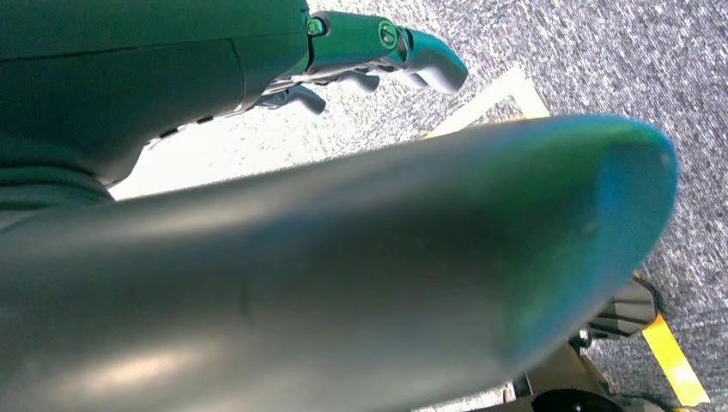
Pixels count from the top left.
What's the camera depth reading for the spot at pixel (628, 63)? Spell it out. Answer: fifty-one centimetres
What is the distance between the camera and the spot at pixel (700, 244)? Spell it out. Answer: forty-seven centimetres
How far from the camera would you say the spot at pixel (234, 128) is? Spell it out. Answer: one hundred twenty centimetres
how far the spot at pixel (628, 63) from the spot at pixel (700, 244)
Spell it out. Answer: twenty-six centimetres
